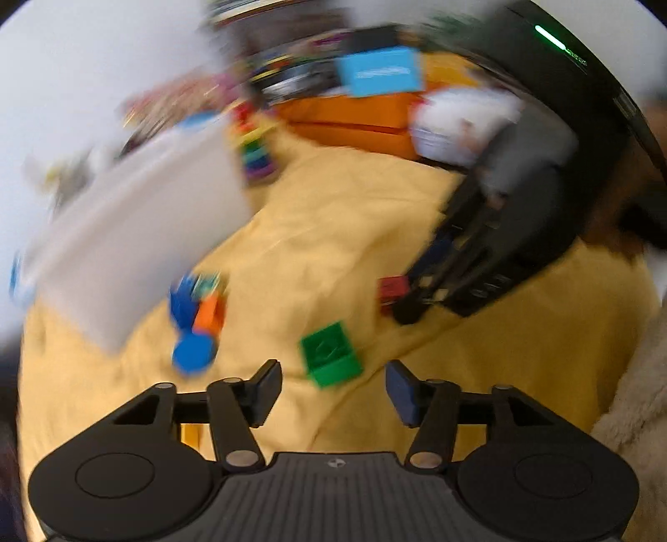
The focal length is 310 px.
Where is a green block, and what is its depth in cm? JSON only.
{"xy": [331, 355], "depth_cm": 17.3}
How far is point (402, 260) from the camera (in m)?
0.240
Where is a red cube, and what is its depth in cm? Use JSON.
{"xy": [392, 287], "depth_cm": 20.3}
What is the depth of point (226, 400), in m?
0.086
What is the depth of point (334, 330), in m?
0.184
